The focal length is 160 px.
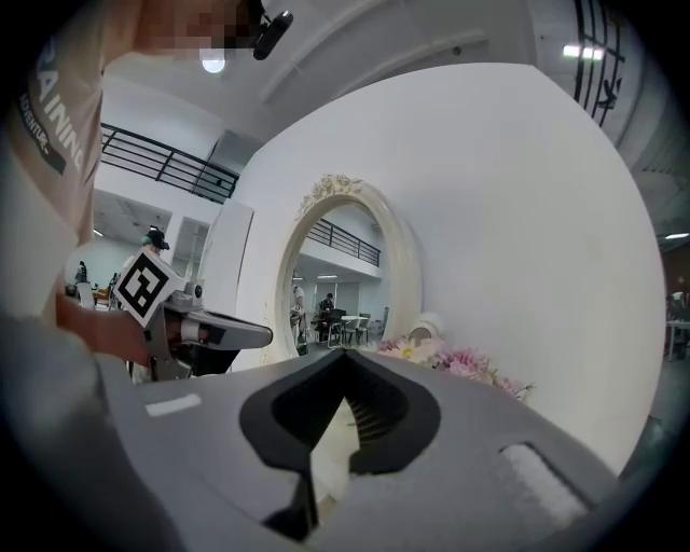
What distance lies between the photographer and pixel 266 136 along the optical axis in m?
2.864

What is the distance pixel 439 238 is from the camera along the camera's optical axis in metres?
0.302

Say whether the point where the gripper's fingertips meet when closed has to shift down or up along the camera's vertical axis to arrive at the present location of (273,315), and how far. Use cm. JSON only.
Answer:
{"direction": "down", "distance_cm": 10.9}

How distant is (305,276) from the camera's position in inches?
23.24

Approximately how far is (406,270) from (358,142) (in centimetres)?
54.0

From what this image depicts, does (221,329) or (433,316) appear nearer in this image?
(221,329)

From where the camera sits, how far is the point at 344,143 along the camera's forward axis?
0.576 m

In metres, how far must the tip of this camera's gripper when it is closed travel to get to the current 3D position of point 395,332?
0.201

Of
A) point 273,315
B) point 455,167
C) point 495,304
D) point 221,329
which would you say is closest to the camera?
point 221,329

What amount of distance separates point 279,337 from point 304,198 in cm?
50.5

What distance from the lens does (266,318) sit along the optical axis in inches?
23.74

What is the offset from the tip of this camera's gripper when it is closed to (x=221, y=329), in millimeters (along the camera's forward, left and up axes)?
(44, 129, -11)

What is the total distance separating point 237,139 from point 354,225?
447.7 centimetres

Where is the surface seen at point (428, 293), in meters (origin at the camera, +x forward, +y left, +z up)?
(0.298, -0.164, -0.043)

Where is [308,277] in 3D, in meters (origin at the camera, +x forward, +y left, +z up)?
(0.577, 0.129, -0.020)

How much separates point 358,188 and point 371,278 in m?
0.241

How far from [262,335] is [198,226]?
11.530 feet

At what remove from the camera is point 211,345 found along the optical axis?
0.145 metres

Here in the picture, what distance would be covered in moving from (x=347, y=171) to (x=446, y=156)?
0.325 metres

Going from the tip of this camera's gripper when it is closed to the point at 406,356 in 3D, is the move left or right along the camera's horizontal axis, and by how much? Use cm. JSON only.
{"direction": "right", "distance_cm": 7.4}

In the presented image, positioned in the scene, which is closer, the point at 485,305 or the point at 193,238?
the point at 485,305

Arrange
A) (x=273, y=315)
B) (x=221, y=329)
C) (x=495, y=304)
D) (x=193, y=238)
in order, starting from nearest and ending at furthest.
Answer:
1. (x=221, y=329)
2. (x=495, y=304)
3. (x=273, y=315)
4. (x=193, y=238)

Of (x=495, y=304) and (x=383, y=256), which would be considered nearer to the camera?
(x=495, y=304)

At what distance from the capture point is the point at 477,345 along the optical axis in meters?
0.223

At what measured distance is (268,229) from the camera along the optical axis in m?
0.866

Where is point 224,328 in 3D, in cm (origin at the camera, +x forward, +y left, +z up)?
(15.2, 13.3, -6.3)

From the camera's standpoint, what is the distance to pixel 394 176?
395 mm
